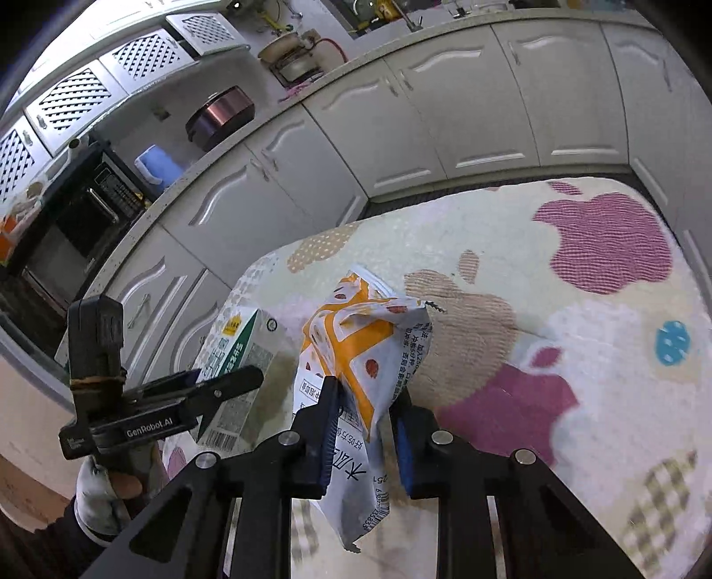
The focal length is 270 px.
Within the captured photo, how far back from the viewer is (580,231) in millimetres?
158

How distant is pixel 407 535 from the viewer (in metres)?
0.115

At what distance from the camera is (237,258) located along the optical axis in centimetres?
81.4

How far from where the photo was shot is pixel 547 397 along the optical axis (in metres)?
0.120

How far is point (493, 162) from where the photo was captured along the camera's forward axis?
96.3cm

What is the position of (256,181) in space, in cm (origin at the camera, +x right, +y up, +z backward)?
(-36.2, 48.1, -84.8)

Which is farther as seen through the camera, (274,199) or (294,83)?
(294,83)

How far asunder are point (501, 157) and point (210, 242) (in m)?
1.184

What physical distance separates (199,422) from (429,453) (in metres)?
0.173

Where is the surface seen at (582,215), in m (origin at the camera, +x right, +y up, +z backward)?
(0.190, 0.086, -0.162)

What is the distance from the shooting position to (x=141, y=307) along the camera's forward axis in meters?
0.567

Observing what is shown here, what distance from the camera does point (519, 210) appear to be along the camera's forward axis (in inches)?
8.03

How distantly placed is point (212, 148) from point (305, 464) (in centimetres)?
130.1

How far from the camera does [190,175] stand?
0.635 m

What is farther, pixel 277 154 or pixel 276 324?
pixel 277 154

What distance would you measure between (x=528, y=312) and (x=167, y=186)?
118.6 centimetres

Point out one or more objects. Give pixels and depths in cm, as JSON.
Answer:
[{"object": "orange-and-white snack wrapper", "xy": [363, 356], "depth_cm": 9.4}]

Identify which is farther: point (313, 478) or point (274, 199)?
point (274, 199)
